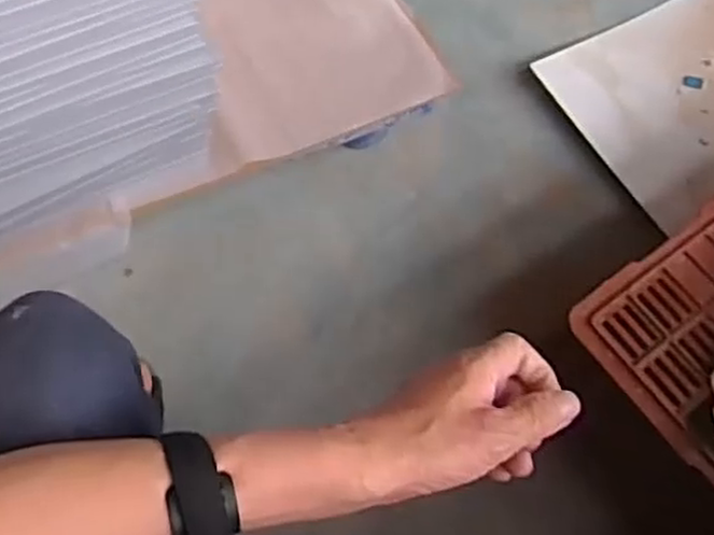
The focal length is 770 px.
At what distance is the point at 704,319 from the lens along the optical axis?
2.535ft

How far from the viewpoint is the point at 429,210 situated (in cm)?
103.2

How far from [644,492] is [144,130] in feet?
2.057

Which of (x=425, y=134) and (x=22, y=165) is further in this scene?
(x=425, y=134)

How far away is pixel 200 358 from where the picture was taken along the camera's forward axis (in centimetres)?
96.7

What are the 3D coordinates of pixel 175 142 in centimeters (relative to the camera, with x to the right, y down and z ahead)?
(-20.5, -14.1, 83.1)

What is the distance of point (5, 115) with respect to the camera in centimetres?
66.5

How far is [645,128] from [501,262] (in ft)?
0.943

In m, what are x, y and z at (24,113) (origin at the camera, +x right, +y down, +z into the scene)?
(-0.315, -0.144, 0.680)

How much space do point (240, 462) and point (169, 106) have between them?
0.469 metres

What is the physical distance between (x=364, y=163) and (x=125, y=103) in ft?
1.253

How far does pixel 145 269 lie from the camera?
95.9 centimetres

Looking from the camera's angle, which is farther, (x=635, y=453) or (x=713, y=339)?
(x=635, y=453)

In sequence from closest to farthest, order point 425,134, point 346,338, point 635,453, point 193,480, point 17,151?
point 193,480, point 17,151, point 635,453, point 346,338, point 425,134

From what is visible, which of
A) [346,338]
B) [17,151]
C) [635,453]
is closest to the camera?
[17,151]

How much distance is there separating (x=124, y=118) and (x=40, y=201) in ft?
0.448

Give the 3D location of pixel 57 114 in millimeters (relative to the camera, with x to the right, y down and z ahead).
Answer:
(-294, -149, 709)

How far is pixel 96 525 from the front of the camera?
391mm

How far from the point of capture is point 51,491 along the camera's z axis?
1.267 ft

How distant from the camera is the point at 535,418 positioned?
46.7 centimetres

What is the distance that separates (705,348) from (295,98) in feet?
1.748

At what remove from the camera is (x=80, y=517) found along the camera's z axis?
389 mm

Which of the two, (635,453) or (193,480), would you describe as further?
(635,453)
